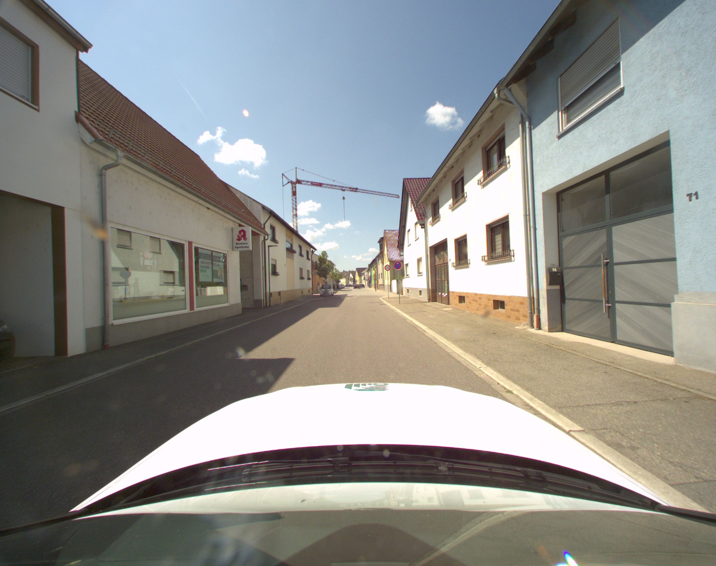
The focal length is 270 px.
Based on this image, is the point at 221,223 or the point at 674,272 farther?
the point at 221,223

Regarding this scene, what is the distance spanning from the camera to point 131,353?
653cm

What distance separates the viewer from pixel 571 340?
592 centimetres

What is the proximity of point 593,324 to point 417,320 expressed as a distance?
5575mm

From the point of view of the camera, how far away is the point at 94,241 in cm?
675

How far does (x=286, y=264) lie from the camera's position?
83.5 ft

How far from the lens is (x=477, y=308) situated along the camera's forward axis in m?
10.9

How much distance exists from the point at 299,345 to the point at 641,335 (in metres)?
6.99

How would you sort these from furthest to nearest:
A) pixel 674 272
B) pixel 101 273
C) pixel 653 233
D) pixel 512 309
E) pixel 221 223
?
pixel 221 223 > pixel 512 309 > pixel 101 273 > pixel 653 233 > pixel 674 272

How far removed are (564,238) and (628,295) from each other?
1989 mm

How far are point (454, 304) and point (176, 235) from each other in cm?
1239

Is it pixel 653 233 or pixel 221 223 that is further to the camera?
pixel 221 223

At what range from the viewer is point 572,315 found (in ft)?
21.3

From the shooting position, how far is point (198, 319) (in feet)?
36.2

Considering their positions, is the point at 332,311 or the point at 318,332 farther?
the point at 332,311

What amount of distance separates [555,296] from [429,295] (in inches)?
434

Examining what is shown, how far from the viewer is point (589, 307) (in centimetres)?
600

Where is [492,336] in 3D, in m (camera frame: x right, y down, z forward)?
(3.36, 1.40, 6.95)

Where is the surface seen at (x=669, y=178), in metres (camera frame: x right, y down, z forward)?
(4.73, -1.56, 4.13)

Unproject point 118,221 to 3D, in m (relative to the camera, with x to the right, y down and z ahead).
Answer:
(-6.82, -1.65, 7.46)

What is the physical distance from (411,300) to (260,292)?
11.1 m

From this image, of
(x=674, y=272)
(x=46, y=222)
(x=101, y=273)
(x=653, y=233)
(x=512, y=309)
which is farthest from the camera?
(x=512, y=309)

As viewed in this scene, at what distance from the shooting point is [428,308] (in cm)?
1460
